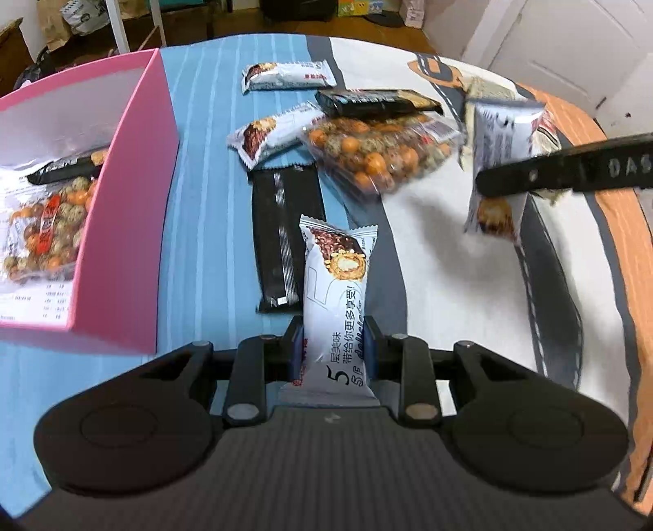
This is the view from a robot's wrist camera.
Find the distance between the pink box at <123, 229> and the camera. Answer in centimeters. Approximately 15cm.
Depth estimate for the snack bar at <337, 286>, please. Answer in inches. 6in, roughly.
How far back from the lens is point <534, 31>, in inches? Estimated at 31in.
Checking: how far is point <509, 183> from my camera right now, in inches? The camera is 5in from point <509, 183>.
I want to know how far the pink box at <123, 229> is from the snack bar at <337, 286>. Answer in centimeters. Straight line: 13cm.
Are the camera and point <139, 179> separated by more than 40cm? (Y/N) N
